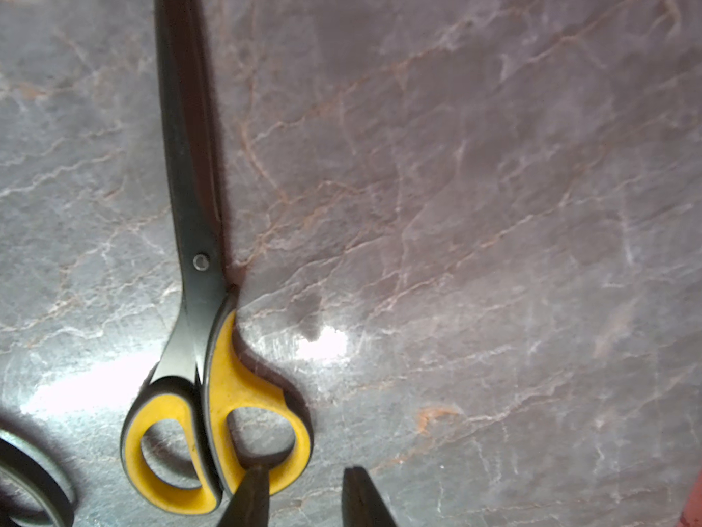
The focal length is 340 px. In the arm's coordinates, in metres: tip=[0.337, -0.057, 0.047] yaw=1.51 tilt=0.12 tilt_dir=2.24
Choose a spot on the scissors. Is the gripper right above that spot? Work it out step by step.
Scissors: at (200, 384)
Going straight down, the gripper lands at: (294, 404)
Gap right in the image: about -0.033 m
Gap up in the image: about 0.012 m
Image right, in the arm's axes = (cos(yaw), sin(yaw)) = (cos(1.51), sin(1.51)) = (0.061, 0.998)
Image up, in the arm's axes = (-sin(yaw), cos(yaw)) = (-0.998, 0.061)
Move = gap right * image right + gap up * image up = -0.033 * (0.061, 0.998) + 0.012 * (-0.998, 0.061) = (-0.014, -0.032) m
New position = tip + move = (0.337, -0.057) + (-0.014, -0.032) = (0.323, -0.089) m
Length of the move = sqrt((-0.014)^2 + (-0.032)^2) = 0.035 m
Lined up (within 0.02 m)? 0.035 >= 0.02, so no
